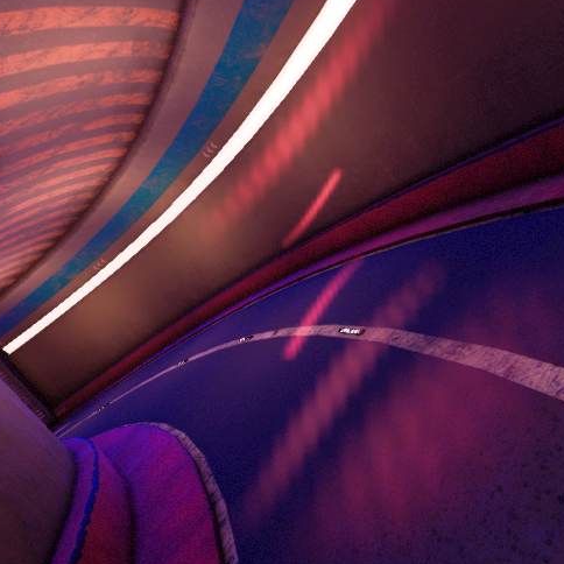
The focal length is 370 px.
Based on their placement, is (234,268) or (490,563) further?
(234,268)

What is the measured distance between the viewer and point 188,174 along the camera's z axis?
23852mm

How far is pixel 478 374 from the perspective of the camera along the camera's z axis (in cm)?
560

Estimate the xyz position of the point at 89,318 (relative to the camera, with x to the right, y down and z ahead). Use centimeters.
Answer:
(-1692, 304, 3537)

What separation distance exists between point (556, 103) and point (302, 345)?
9726mm

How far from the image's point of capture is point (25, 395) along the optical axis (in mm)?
37517

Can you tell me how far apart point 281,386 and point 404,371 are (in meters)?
4.20

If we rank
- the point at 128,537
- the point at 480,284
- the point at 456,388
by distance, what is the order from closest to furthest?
the point at 456,388 → the point at 480,284 → the point at 128,537

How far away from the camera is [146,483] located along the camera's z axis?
10.7 m

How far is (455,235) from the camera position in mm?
10860

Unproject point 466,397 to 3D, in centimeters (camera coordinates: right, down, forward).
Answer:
(272, 168, 539)

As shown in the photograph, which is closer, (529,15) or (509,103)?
(529,15)

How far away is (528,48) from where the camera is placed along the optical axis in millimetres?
8333

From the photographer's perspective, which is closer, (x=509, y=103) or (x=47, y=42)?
(x=509, y=103)

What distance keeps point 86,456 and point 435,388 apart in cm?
1043

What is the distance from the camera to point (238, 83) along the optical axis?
16.8m

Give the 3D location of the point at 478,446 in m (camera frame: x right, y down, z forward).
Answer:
(2.46, 2.04, 4.62)

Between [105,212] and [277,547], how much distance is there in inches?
1021

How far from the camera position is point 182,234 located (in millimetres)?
28156

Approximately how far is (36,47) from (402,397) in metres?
14.2

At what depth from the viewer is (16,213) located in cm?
2170

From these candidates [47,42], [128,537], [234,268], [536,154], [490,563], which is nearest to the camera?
[490,563]

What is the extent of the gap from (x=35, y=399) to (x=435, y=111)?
40843mm
